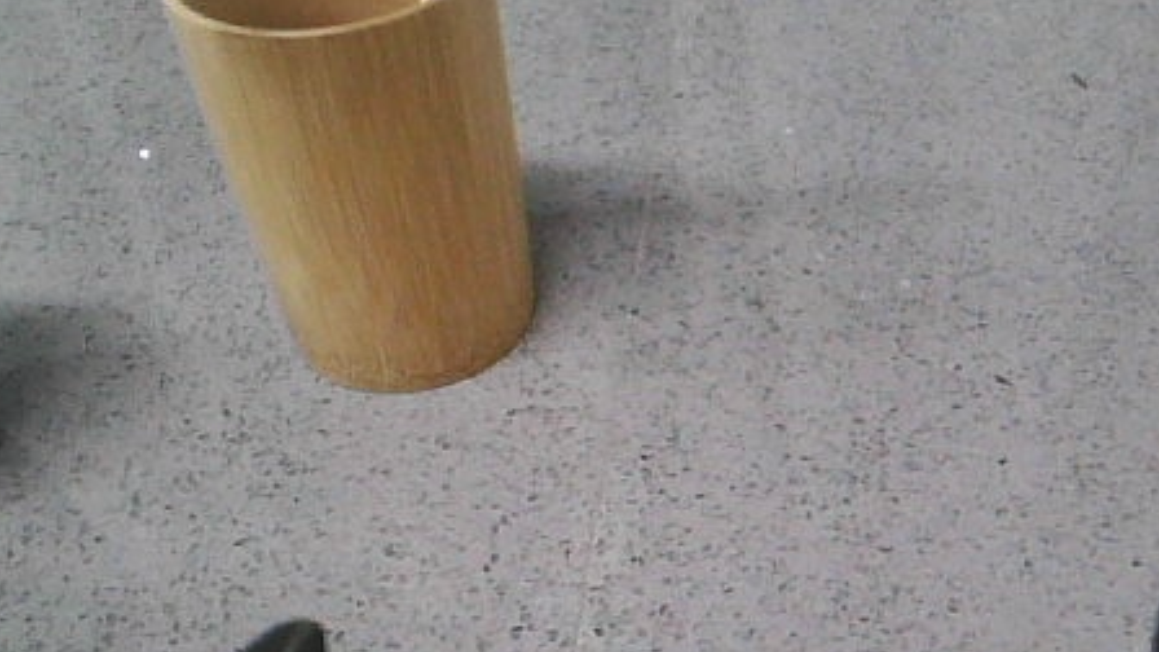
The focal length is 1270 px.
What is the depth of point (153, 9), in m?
0.55
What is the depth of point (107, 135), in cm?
48.7
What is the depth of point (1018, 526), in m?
0.36
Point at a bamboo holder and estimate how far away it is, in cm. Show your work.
Pixel: (350, 97)
Opposite edges: (232, 182), (506, 82)
Span in the image = sqrt((506 - 232)^2 + (182 - 82)^2) = 292 px
Real span: about 7.8 cm
Distance from the camera = focal length * real span / span in the image = 1270 * 7.8 / 292 = 33.9 cm
